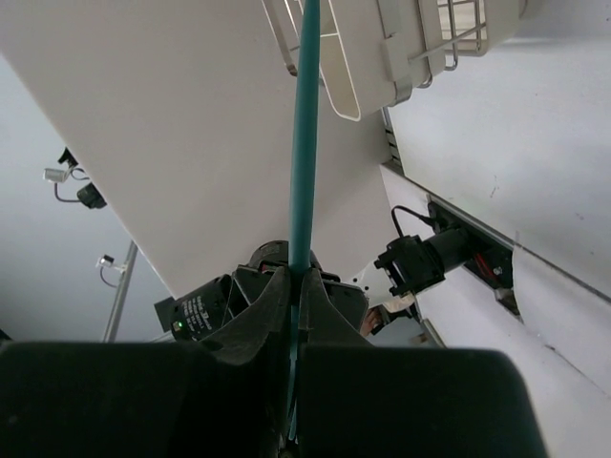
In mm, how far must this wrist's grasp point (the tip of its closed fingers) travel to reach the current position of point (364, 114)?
177

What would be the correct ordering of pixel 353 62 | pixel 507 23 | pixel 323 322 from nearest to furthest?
pixel 323 322 → pixel 353 62 → pixel 507 23

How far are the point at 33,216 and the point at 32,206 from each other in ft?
0.172

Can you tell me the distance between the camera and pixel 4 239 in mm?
1925

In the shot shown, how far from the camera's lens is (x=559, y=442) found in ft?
2.029

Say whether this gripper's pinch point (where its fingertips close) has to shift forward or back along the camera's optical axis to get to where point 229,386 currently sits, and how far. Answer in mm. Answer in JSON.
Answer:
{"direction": "back", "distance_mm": 104}

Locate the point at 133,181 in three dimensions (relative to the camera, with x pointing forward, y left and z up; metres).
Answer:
(0.708, 0.343, 0.085)

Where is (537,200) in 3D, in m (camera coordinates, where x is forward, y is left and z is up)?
(0.412, -0.247, 0.028)

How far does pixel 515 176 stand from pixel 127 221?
0.677 meters

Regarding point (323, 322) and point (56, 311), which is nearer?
point (323, 322)

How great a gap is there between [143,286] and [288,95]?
1974 millimetres

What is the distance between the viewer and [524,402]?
3.1 cm

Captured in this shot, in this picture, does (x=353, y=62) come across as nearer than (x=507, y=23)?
Yes

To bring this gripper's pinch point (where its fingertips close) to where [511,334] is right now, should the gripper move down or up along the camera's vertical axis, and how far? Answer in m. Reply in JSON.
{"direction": "down", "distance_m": 0.158}

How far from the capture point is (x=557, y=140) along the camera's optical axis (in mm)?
348

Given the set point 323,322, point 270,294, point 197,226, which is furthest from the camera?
point 197,226

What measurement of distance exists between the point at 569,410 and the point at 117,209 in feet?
2.726

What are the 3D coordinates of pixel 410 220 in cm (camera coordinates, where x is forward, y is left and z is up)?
(81.5, -20.9, 1.2)

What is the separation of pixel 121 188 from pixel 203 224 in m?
0.169

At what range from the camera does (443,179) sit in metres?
0.598

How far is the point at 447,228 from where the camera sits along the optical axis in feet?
2.024

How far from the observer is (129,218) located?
0.735m

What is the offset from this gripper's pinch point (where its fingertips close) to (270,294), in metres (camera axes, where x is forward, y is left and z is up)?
(-0.040, 0.007, -0.001)

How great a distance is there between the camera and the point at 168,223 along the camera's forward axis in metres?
0.760

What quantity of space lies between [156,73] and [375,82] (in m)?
0.511

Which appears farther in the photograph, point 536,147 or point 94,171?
point 94,171

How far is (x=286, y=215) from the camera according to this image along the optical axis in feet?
2.707
